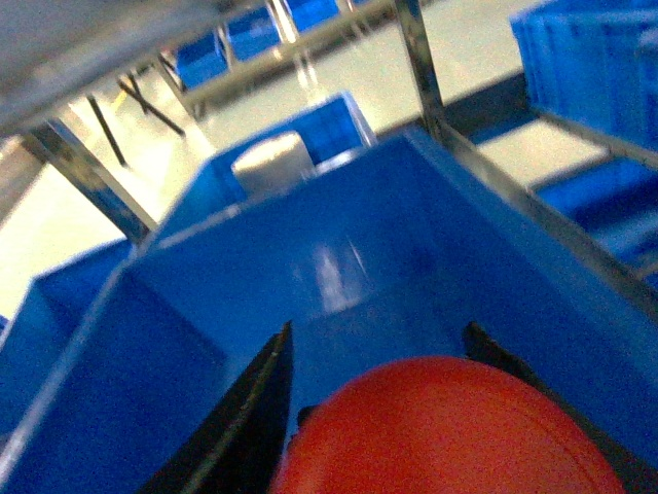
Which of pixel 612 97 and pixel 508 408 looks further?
pixel 612 97

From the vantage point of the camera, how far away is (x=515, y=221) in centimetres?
23.8

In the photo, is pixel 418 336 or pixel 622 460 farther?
pixel 418 336

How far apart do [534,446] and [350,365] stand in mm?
384

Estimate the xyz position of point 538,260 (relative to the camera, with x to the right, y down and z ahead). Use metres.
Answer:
(0.100, 0.002, 0.207)

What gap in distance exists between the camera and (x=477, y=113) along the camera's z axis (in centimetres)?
83.2

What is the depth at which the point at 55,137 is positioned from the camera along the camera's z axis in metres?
0.696

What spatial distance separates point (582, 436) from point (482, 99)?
2.847ft

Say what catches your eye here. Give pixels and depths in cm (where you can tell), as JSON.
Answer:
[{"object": "large blue bin", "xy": [308, 257]}, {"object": "red button", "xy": [452, 431], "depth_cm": 6.0}]

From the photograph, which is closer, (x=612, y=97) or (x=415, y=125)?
(x=612, y=97)

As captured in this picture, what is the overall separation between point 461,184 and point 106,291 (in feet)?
1.147

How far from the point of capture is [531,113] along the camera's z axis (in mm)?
815

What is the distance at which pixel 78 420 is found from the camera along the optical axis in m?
0.308

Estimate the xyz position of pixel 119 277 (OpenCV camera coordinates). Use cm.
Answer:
(-22.4, 2.1, 42.7)

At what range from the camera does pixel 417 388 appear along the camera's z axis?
2.62 inches

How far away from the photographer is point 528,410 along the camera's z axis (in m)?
0.064

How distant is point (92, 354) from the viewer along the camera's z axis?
349mm

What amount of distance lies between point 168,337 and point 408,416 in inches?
17.24
